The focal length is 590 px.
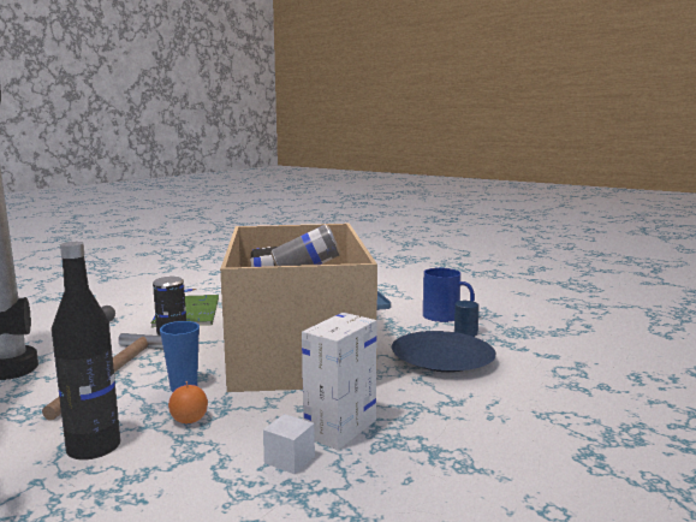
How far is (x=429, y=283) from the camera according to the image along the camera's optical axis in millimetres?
1348

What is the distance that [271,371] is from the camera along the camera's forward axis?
100.6cm

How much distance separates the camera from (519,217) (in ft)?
8.815

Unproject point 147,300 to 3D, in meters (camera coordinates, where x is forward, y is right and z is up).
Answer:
(1.502, -0.527, -0.103)

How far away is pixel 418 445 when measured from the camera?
85.7 cm

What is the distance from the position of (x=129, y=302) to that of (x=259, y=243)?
421 mm

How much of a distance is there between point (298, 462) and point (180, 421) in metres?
0.214

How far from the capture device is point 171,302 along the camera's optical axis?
122.5 cm

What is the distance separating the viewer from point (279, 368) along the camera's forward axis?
1.006m

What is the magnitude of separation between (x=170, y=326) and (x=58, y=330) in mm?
265

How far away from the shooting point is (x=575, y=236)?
2.275 m

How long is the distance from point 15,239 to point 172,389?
1.641 m

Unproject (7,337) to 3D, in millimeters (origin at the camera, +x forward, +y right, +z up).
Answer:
(1038, -627, -141)

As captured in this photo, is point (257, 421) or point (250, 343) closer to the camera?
point (257, 421)

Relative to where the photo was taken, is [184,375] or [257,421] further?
[184,375]

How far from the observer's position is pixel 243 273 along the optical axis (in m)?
0.958
